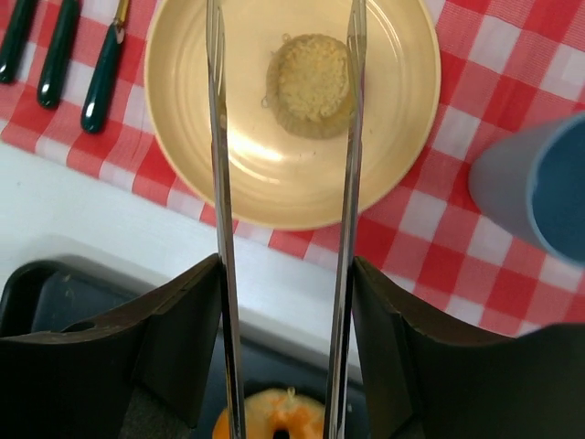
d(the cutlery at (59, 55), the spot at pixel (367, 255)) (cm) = 27.5
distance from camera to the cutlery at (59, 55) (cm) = 26.6
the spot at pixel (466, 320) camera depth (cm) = 27.2
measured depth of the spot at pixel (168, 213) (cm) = 28.9
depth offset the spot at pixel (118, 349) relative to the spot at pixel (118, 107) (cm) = -21.1
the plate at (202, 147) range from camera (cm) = 26.5
